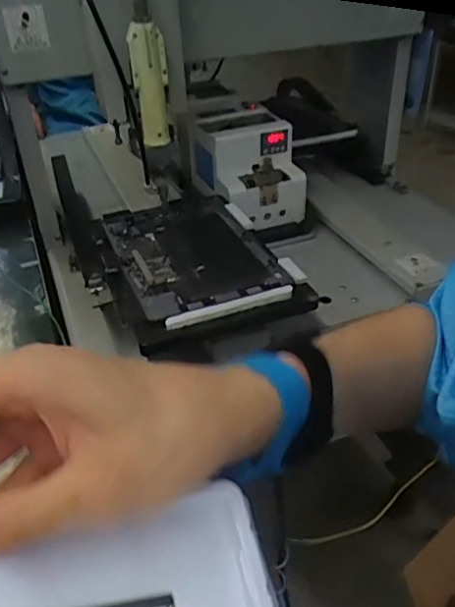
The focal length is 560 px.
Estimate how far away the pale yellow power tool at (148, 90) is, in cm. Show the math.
Opposite edges: (141, 22), (161, 146)
True span across the view ≈ 16.6 cm
Span in the image = √((161 - 141)² + (146 - 22)²) = 126 px
Depth = focal length × true span / span in the image = 560 × 16.6 / 126 = 73.8 cm
